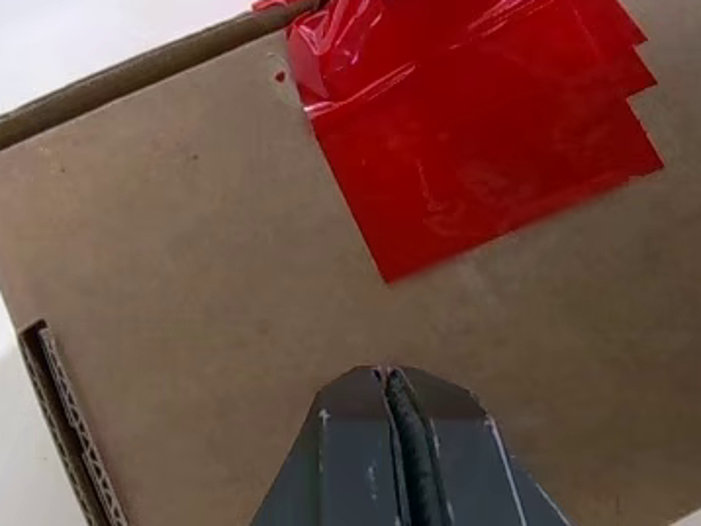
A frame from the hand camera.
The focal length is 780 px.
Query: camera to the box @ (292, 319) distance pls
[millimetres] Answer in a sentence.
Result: The distance from the camera to the box @ (292, 319) is 106 mm.
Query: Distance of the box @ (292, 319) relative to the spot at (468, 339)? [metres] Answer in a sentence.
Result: The estimated distance from the box @ (292, 319) to the spot at (468, 339) is 0.024 m.
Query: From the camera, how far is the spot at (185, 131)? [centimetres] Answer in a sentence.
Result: The estimated depth of the spot at (185, 131) from the camera is 11.6 cm.
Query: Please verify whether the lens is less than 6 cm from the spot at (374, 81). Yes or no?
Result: No
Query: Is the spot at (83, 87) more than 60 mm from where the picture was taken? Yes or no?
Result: Yes
